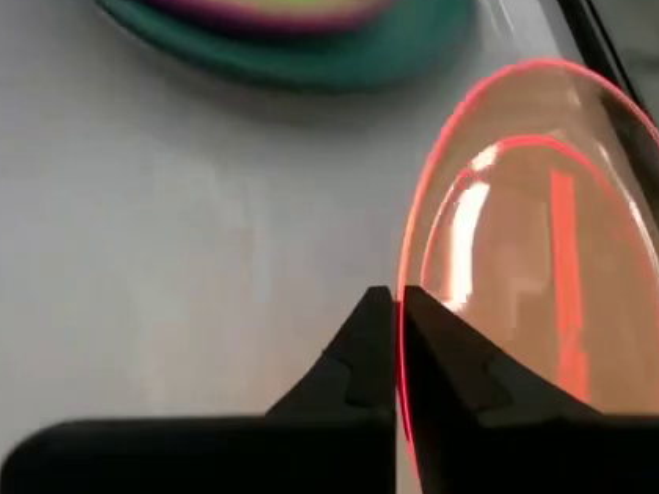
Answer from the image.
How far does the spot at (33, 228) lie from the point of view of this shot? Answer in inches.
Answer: 8.0 inches
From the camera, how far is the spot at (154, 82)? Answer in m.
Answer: 0.250 meters
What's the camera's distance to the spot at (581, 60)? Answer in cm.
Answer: 38.9 centimeters
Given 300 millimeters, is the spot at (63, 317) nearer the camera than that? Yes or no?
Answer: yes
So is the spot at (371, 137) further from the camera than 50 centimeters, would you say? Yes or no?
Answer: no
